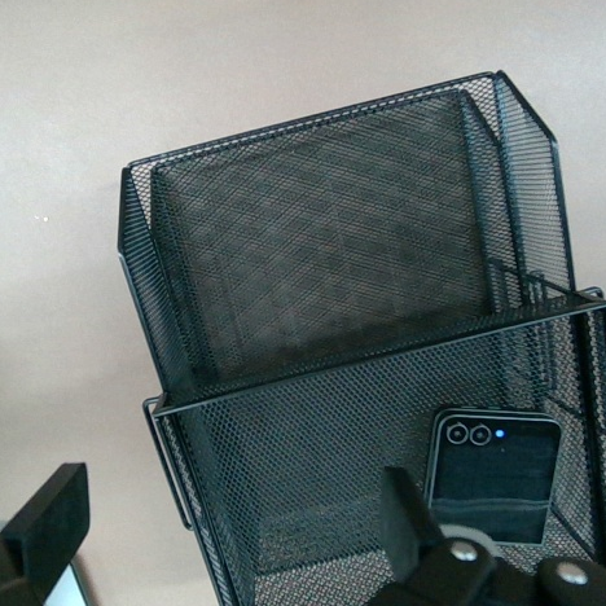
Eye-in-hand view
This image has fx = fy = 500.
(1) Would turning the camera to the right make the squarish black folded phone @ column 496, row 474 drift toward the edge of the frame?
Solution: No.
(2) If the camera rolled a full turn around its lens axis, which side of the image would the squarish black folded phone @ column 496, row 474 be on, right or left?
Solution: Right.
